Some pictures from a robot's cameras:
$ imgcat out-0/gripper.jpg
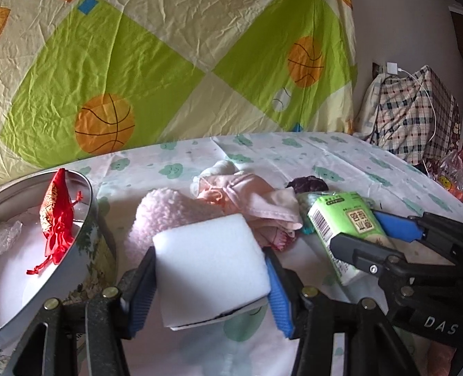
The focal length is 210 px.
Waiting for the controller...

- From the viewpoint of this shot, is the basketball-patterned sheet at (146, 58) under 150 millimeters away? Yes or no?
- no
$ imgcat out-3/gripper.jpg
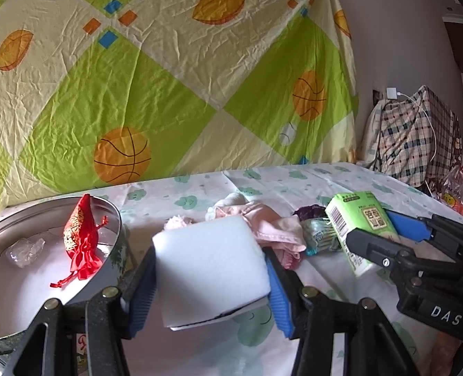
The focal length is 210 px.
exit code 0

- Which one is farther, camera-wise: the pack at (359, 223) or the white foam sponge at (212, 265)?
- the pack
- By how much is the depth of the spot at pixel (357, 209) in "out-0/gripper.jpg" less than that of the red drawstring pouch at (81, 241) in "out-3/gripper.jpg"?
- 47 millimeters
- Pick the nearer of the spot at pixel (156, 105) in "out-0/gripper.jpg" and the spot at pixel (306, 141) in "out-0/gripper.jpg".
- the spot at pixel (156, 105) in "out-0/gripper.jpg"
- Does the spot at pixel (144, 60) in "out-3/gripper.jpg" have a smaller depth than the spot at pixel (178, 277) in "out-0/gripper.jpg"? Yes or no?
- no
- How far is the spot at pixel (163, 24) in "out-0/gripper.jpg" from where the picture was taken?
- 327 millimeters
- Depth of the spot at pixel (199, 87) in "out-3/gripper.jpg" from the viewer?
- 452 millimeters
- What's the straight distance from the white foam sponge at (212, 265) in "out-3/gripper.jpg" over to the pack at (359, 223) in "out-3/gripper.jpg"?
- 113 millimeters
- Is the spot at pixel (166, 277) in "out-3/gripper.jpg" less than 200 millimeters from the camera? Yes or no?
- yes
